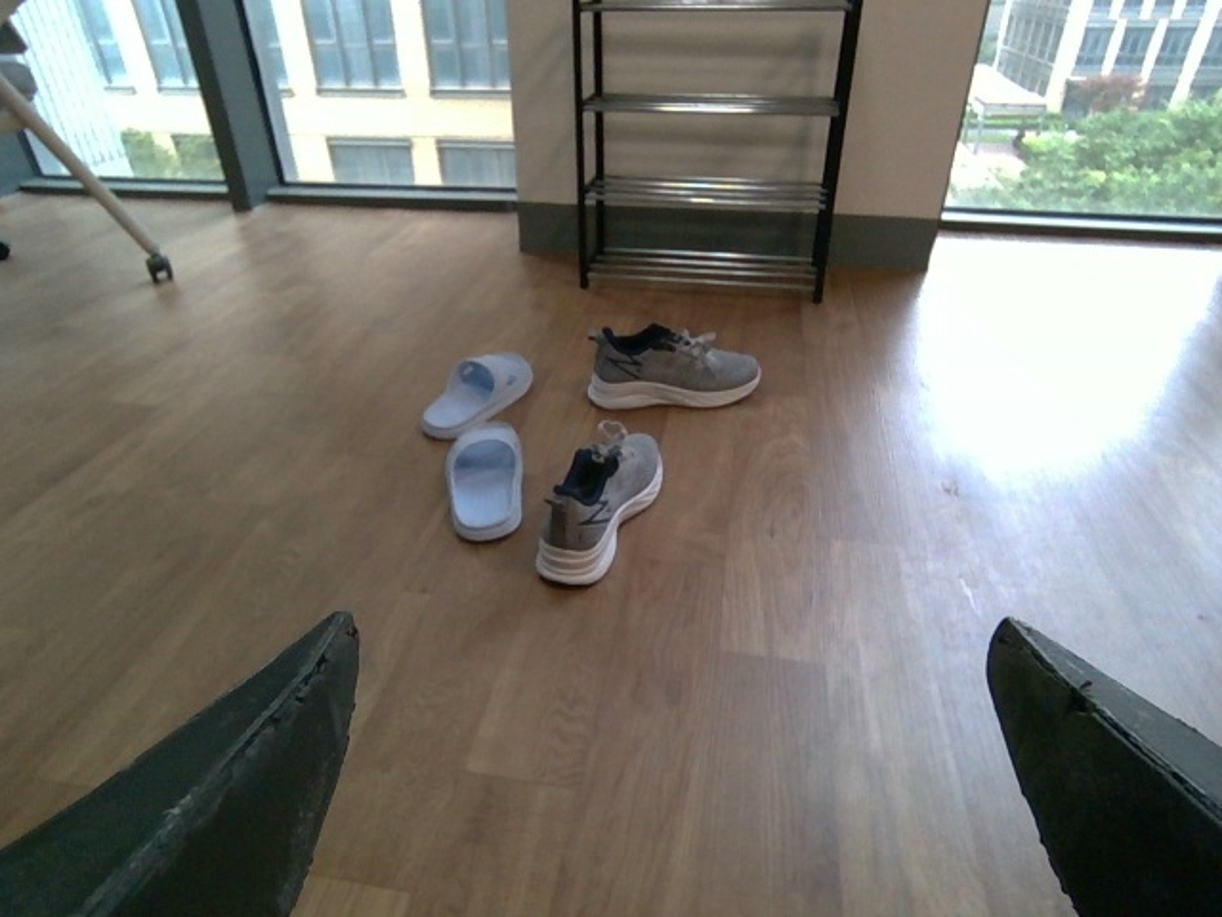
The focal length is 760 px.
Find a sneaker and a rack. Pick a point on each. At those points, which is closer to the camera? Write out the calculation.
Sneaker: at (613, 478), depth ≈ 89.0 cm
Rack: at (596, 115), depth ≈ 158.0 cm
Compare the depths: 89.0 < 158.0
Closer: sneaker
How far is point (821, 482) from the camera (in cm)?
101.6
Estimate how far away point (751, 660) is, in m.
0.75
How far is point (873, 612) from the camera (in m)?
0.81
